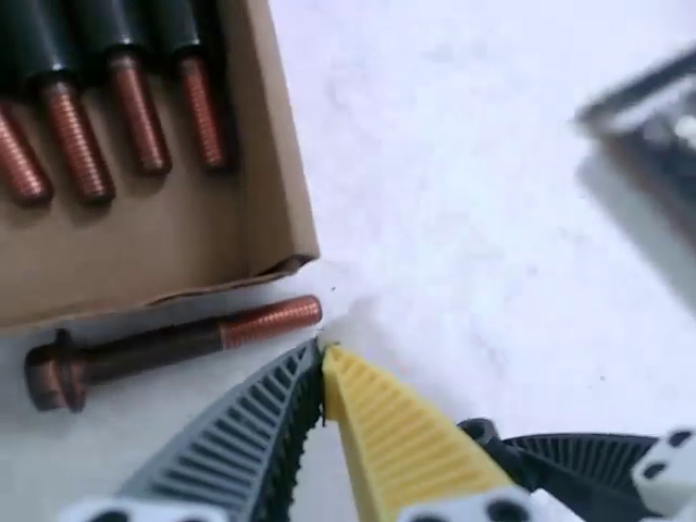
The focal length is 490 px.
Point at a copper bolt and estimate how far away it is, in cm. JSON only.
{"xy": [73, 131], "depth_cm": 14.2}
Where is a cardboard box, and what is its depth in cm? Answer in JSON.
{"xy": [197, 233], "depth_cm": 15.7}
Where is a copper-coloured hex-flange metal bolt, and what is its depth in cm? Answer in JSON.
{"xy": [23, 173], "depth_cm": 13.7}
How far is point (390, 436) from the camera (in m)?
0.097
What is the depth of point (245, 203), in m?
0.160
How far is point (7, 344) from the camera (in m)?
0.137
